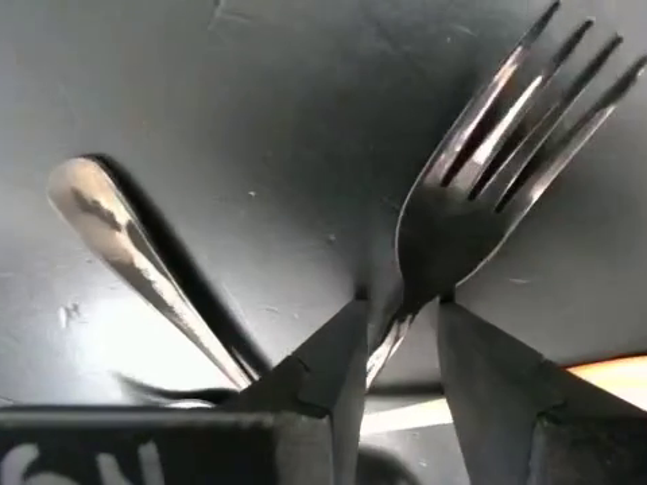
Operator: Depth of the point at (89,375) from the viewer in inches? No need to be exact. Leave out the unit.
Robot: 5
Operator: Compare the depth of the point at (522,438) and the orange-pink handle seen at (628,384); which is closer to the camera?
Robot: point at (522,438)
Operator: Distance between the point at (522,438) and the orange-pink handle seen at (628,384) please
I need it in inches. No need to be exact. Leave out the unit.
Robot: 2
Operator: Are the camera and the dark-silver fork seen at (494,160) separated by more than 6 in? Reply YES or NO.
Robot: NO
Operator: How far apart are the silver spoon seen at (130,249) and the point at (89,375) in real space, point to point in inches? No need to be exact. Leave out the unit.
Robot: 2
Operator: Between the dark-silver fork seen at (494,160) and the point at (283,61), how far is it in inches? No need to be exact. Leave out the unit.
Robot: 2
